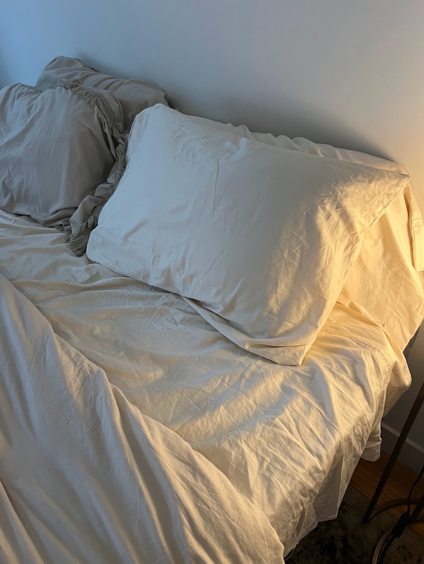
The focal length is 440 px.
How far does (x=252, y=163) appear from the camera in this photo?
3.23ft

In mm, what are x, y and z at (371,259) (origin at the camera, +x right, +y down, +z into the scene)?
(381, -53, 1050)

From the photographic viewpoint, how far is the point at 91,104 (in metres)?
1.37

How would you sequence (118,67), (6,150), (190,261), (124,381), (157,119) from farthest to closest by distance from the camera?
(118,67)
(6,150)
(157,119)
(190,261)
(124,381)

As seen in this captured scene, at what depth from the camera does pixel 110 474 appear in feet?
2.07

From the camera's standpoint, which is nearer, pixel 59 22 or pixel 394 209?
pixel 394 209

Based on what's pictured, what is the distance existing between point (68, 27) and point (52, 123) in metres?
0.73

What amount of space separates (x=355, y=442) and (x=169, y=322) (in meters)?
0.46

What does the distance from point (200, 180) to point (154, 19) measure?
824 mm

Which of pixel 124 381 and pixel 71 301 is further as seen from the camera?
pixel 71 301

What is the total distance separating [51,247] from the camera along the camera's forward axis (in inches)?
48.5

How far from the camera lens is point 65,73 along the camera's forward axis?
1.60 metres

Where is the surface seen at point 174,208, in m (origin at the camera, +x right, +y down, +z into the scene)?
(-0.09, -0.17, 1.04)

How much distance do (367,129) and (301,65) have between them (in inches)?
10.1

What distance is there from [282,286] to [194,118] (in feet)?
1.87

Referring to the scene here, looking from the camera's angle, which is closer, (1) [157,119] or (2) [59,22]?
(1) [157,119]

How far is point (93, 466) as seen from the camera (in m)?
0.64

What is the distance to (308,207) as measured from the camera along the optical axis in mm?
925

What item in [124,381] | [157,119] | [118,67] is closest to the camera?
[124,381]

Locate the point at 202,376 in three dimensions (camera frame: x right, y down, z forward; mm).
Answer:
(-19, 185, 866)

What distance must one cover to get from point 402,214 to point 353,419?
51cm

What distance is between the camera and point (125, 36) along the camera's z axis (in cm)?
162

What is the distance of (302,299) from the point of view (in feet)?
3.07
